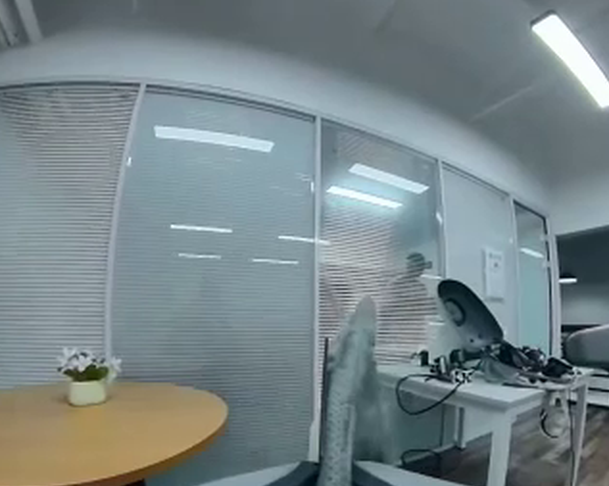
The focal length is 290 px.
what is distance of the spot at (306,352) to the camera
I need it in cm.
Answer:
Roughly 156.0 cm.
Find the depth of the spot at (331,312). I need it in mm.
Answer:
That's 1683 mm.
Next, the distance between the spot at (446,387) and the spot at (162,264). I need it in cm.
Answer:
That's roughly 146.1 cm.
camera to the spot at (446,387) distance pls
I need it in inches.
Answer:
Around 40.0 in.
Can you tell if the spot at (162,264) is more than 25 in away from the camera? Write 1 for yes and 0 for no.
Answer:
1
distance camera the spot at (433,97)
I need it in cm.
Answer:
About 260.5 cm from the camera.
